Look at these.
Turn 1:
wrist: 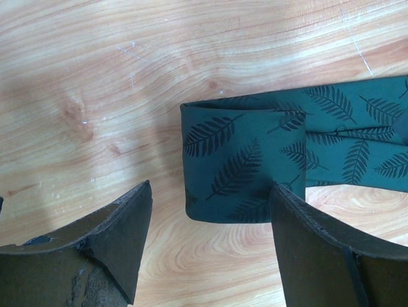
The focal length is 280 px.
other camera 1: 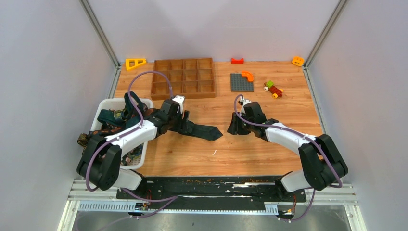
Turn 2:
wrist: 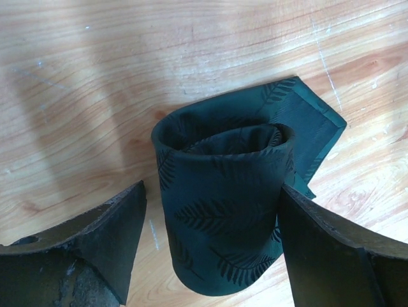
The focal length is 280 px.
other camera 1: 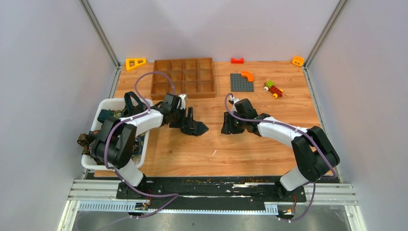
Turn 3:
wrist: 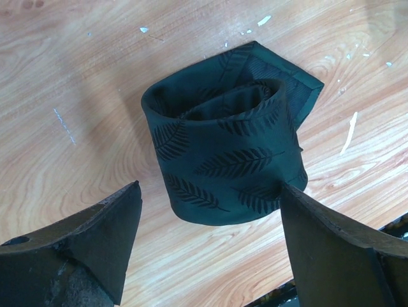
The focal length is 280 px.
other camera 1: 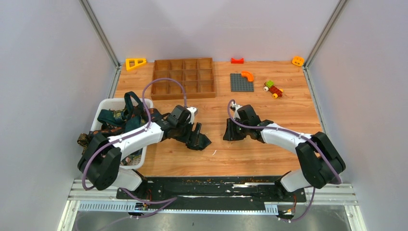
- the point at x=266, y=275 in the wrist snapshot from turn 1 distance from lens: 21.4 centimetres.
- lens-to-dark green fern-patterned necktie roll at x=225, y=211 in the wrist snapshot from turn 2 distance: 11.6 centimetres.
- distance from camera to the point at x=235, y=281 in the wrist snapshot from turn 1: 21.3 centimetres.
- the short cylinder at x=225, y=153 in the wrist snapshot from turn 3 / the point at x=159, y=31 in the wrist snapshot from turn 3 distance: 8.0 centimetres.
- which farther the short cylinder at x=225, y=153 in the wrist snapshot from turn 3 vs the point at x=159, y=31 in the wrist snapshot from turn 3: The point at x=159, y=31 in the wrist snapshot from turn 3.
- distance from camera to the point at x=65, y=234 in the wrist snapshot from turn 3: 8.0 centimetres.
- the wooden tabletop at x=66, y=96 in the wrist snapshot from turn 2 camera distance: 12.6 centimetres.
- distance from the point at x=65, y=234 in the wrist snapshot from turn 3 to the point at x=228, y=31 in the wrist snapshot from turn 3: 13.6 centimetres.
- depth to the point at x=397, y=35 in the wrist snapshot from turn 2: 17.4 centimetres.
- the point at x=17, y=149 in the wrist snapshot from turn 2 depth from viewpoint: 12.7 centimetres.
